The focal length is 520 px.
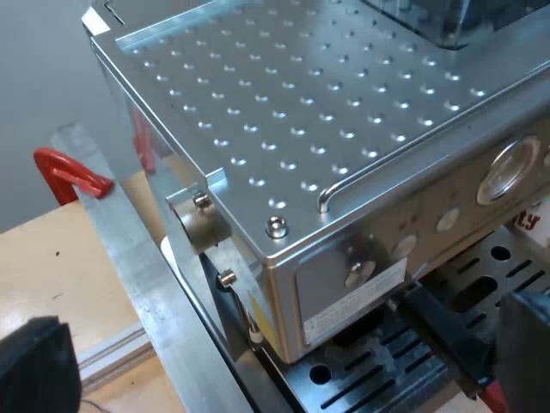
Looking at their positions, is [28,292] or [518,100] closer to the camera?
[518,100]

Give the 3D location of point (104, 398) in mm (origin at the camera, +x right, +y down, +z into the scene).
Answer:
(-178, 180, 527)

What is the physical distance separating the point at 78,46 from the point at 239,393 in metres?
0.548

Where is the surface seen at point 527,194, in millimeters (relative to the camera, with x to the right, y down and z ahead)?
(152, -16, 325)

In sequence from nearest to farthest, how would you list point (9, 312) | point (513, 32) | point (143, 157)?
1. point (513, 32)
2. point (143, 157)
3. point (9, 312)

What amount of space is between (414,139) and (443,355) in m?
0.149

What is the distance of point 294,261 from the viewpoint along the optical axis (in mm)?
227

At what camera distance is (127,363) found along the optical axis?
0.541m

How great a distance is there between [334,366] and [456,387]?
0.353ft

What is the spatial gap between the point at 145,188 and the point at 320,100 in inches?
17.22

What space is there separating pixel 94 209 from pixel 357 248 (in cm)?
45.7

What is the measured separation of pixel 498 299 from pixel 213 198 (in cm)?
34.8

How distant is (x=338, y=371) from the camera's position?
462 millimetres

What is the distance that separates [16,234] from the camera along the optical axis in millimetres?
678

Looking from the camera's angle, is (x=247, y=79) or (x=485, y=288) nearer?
(x=247, y=79)

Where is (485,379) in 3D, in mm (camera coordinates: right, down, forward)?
(117, 92, 303)

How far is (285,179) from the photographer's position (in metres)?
0.249

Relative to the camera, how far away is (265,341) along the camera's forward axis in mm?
485

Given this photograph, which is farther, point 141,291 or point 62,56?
point 62,56

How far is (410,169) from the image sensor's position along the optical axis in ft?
0.804

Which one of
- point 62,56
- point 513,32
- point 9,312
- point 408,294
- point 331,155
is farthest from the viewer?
point 62,56

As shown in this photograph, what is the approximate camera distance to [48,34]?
0.713 meters

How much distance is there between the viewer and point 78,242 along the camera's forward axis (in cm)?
66.0
